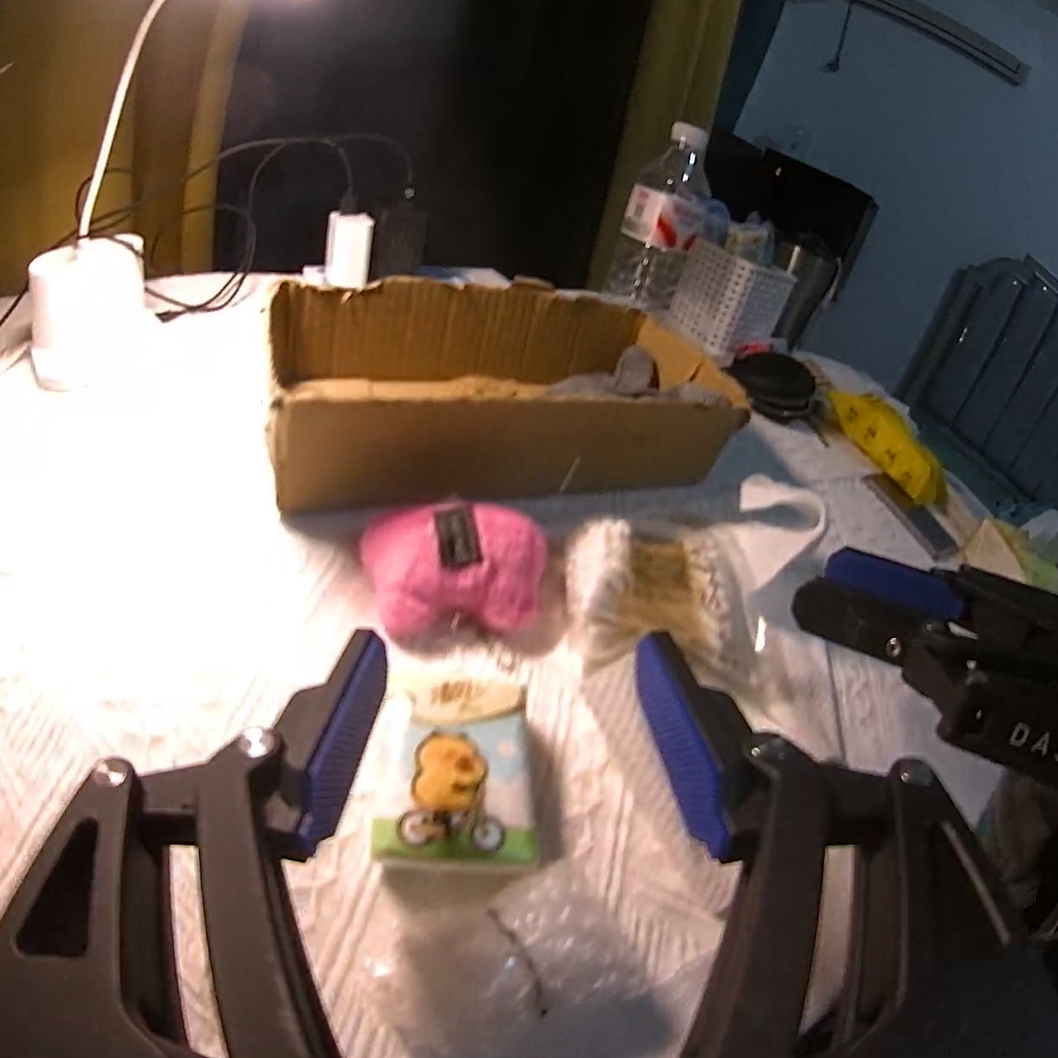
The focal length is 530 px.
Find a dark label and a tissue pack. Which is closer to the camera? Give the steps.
Dark label: pixel (456, 535), depth ≈ 20.1 cm
Tissue pack: pixel (460, 782), depth ≈ 13.5 cm
Comparison: 13.5 < 20.1
Closer to the camera: tissue pack
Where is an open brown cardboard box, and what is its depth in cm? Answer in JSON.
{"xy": [503, 403], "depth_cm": 21.3}
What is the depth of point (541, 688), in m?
0.20
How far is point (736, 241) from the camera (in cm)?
45.5
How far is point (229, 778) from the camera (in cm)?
6.5
